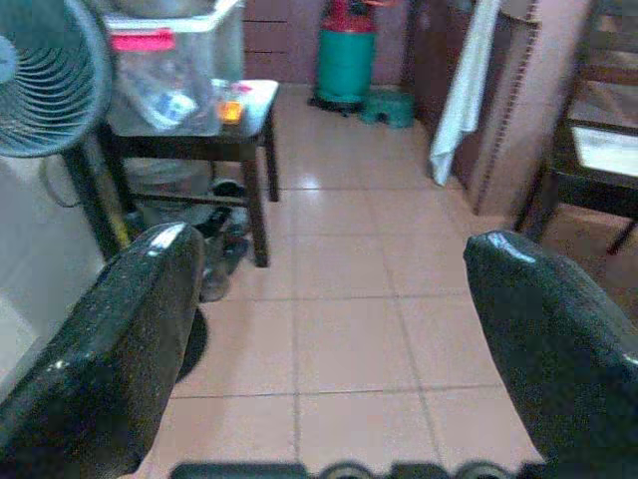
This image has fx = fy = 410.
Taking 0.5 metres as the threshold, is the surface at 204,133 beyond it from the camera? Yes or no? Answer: yes
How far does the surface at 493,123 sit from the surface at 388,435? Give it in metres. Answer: 0.949 metres
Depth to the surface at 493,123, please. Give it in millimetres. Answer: 1242 millimetres
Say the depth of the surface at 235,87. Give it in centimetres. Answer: 106.6 centimetres
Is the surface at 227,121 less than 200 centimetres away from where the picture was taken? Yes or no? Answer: yes
